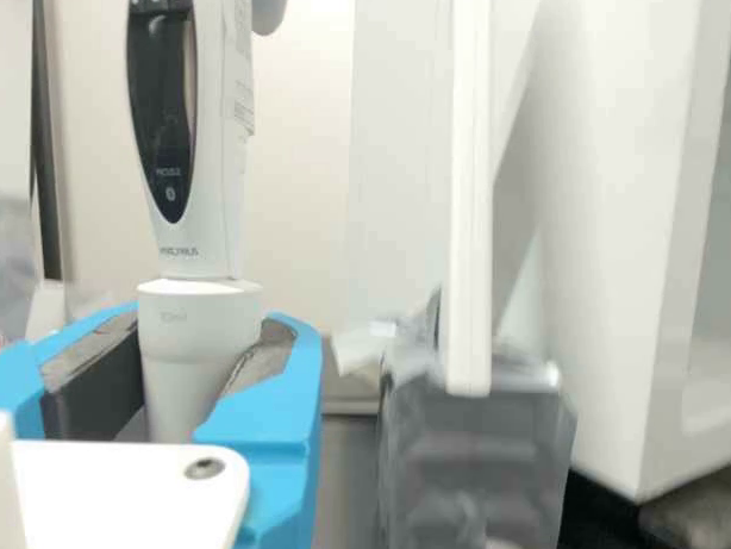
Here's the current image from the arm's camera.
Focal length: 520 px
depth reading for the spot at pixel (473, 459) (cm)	27
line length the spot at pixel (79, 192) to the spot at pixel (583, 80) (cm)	104
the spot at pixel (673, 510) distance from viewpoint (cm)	31
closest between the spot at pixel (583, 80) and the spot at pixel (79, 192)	spot at pixel (583, 80)
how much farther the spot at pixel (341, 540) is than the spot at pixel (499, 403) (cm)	6
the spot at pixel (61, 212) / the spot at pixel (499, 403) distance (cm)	108
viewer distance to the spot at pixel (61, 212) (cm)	108
